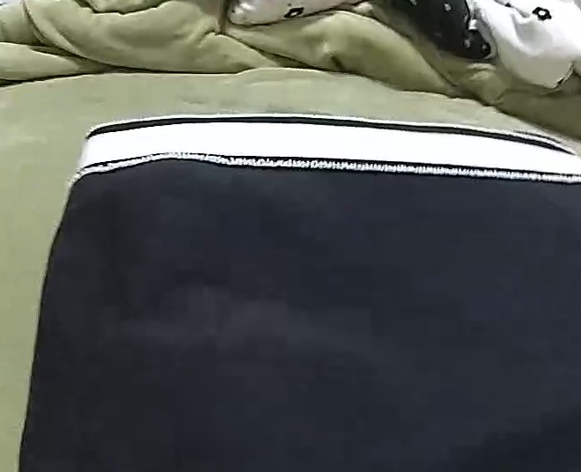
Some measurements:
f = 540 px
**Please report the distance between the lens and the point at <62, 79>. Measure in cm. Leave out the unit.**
64.8

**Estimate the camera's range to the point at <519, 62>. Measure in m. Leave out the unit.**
0.691

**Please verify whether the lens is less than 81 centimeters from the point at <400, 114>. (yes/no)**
yes

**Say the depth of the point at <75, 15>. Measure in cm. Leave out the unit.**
65.0

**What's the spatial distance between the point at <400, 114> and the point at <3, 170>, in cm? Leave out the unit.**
40.5

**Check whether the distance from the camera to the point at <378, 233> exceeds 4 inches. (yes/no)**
yes

